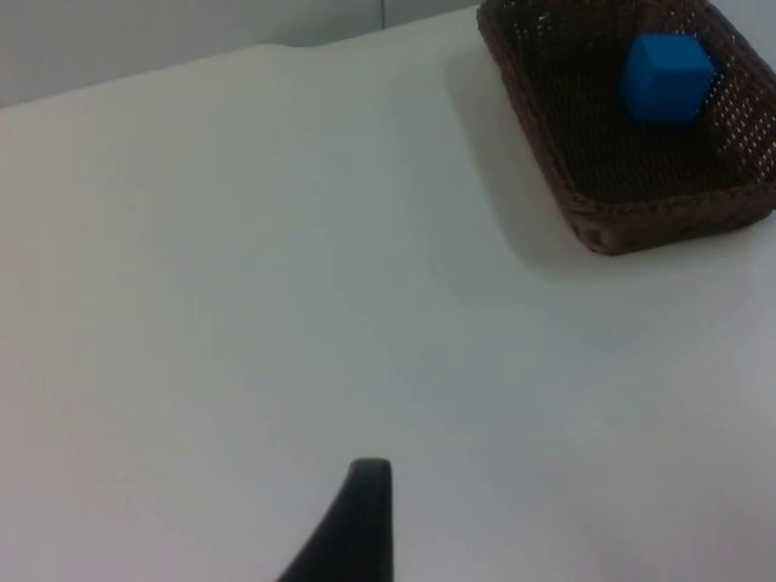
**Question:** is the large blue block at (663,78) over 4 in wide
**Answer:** No.

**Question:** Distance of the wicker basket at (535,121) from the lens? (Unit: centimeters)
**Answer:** 53.2 cm.

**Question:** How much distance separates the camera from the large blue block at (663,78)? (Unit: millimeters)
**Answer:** 575 mm.

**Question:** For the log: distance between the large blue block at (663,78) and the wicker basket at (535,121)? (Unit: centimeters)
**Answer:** 12.3 cm.

